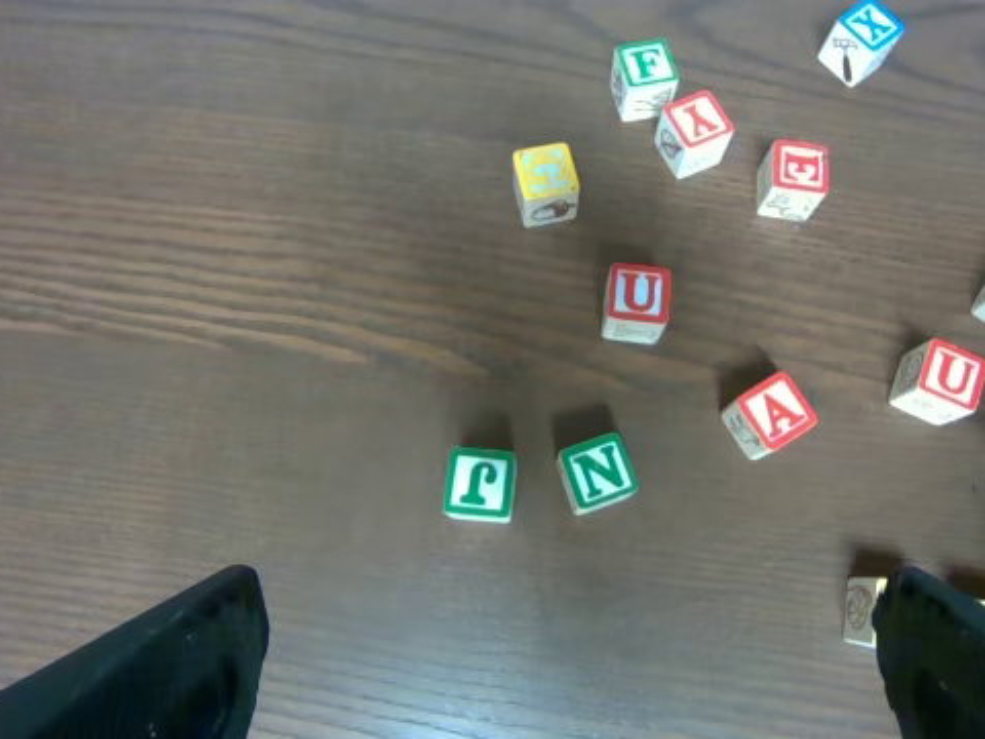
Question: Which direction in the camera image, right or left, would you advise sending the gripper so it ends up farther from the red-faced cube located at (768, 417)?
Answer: left

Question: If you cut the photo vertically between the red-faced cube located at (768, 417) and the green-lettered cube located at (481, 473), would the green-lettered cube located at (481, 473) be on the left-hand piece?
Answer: yes

